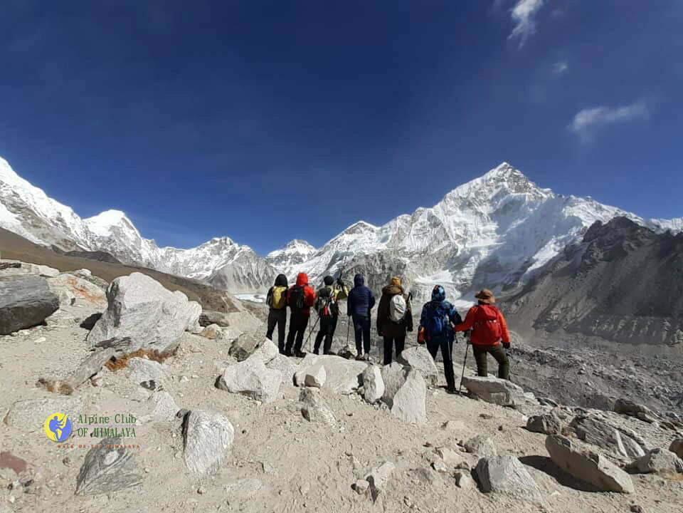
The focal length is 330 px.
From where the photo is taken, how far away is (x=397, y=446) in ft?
15.1

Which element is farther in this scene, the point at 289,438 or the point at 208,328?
the point at 208,328

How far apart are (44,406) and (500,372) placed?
26.0ft

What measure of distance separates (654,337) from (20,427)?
68.7m

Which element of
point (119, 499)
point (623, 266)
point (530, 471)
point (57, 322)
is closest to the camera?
point (119, 499)

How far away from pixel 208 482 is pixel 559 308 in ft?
283

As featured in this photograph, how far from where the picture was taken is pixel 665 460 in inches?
163

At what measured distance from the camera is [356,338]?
8977mm

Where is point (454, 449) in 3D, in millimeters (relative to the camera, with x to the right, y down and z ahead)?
(1580, 2679, 4555)

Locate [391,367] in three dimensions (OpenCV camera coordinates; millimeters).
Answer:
(967, 2133, 6309)

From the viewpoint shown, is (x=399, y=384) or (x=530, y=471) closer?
(x=530, y=471)

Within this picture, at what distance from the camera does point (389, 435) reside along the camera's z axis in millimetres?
4844

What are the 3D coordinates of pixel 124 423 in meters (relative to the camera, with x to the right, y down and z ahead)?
(-2.72, 2.10, 4.11)

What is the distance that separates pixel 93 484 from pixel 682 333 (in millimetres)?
66750

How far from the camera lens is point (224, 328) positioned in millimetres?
9250

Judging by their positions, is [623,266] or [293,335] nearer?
[293,335]

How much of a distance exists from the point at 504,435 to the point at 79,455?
225 inches

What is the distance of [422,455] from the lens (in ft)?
14.0

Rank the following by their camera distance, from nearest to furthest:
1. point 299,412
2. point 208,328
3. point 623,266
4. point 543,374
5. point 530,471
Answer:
point 530,471, point 299,412, point 208,328, point 543,374, point 623,266

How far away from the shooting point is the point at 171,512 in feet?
10.2

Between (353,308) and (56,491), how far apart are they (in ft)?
21.3

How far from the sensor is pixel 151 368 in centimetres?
554

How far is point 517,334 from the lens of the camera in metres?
67.1
